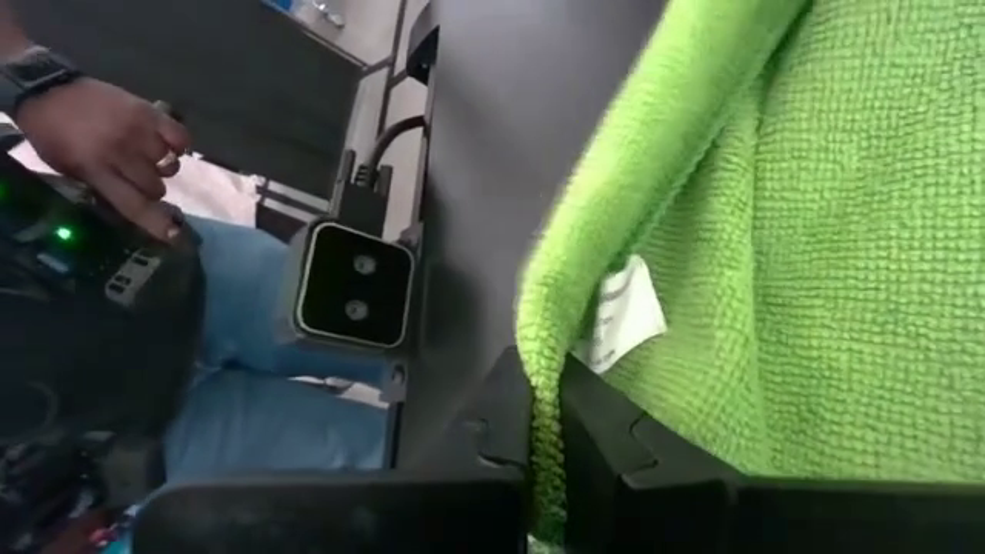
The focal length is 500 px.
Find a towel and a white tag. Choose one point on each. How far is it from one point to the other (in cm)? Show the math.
Towel: at (781, 170), depth ≈ 10.6 cm
White tag: at (631, 322), depth ≈ 11.2 cm
Gap in the image plane ≈ 4.5 cm
Depth gap = 11.2 − 10.6 = 0.6 cm
Distance = √(gap in the image plane² + depth gap²) = √(4.5² + 0.6²) = 4.5 cm
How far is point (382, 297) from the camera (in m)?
0.187
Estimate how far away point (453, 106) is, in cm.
21.4
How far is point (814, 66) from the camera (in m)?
0.106
